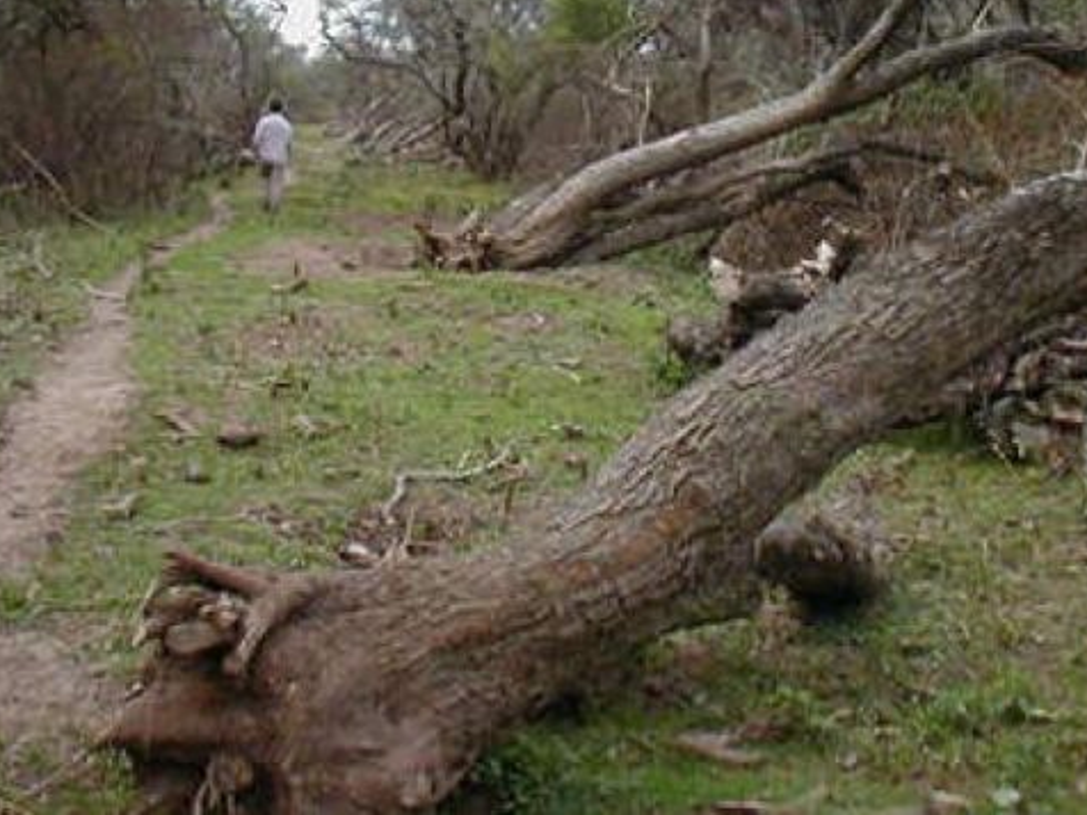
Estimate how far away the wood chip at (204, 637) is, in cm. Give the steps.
Edge pixels: (161, 645), (238, 625)
Physical size ~ 19.9 cm
Apparent size = sqrt((238 - 161)**2 + (645 - 625)**2) = 80 px
Focal length ~ 1610 px
Distance from the camera = focal length * physical size / apparent size = 1610 * 19.9 / 80 = 400.5 cm
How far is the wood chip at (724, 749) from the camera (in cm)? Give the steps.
Edge pixels: (672, 739), (764, 758)
Physical size ~ 27.1 cm
Apparent size = sqrt((764 - 672)**2 + (758 - 739)**2) = 94 px
Distance from the camera = focal length * physical size / apparent size = 1610 * 27.1 / 94 = 464.2 cm
